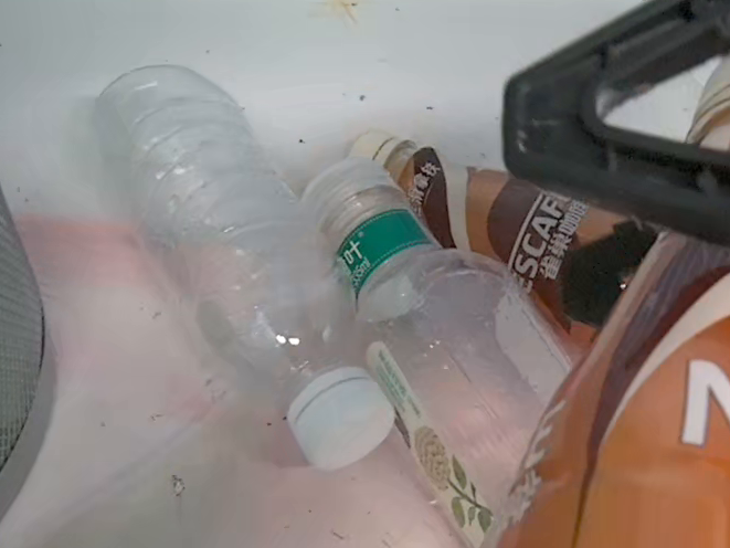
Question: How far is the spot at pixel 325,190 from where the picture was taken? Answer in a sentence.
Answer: The spot at pixel 325,190 appears at a camera distance of 31.8cm.

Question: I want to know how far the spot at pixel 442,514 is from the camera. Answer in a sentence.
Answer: The camera sees the spot at pixel 442,514 at a depth of 28.0cm.

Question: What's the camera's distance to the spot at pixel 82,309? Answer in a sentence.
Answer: The spot at pixel 82,309 is at a depth of 33.1cm.

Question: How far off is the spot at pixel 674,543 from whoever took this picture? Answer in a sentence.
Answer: The range from the camera to the spot at pixel 674,543 is 6.6cm.

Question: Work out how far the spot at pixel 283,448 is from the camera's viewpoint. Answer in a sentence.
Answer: In camera coordinates, the spot at pixel 283,448 has a depth of 29.6cm.

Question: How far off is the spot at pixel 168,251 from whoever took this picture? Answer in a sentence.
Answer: From the lens, the spot at pixel 168,251 is about 33.1cm away.

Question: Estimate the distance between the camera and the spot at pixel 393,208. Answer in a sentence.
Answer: Relative to the camera, the spot at pixel 393,208 sits at a depth of 30.9cm.

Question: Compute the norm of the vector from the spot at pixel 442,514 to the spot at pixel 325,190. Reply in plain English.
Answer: Straight-line distance, the spot at pixel 442,514 to the spot at pixel 325,190: 12.7cm.

